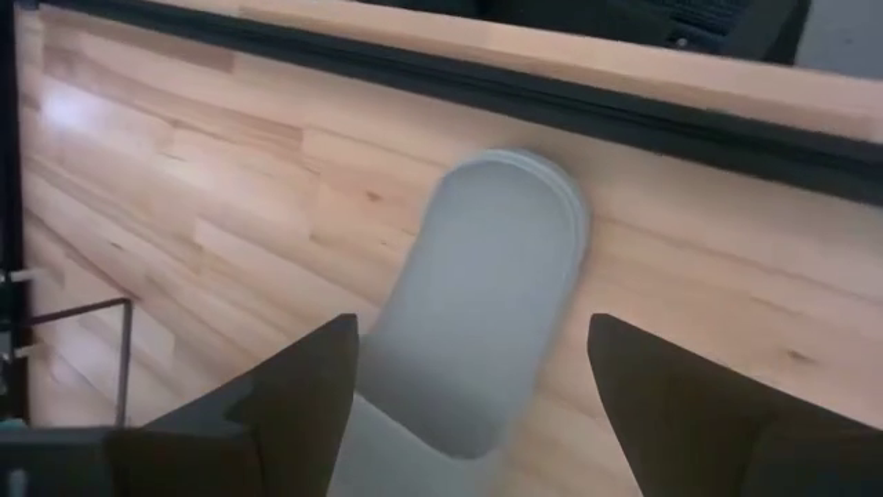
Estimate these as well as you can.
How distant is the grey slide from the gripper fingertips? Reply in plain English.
13.0 centimeters from the fingertips.
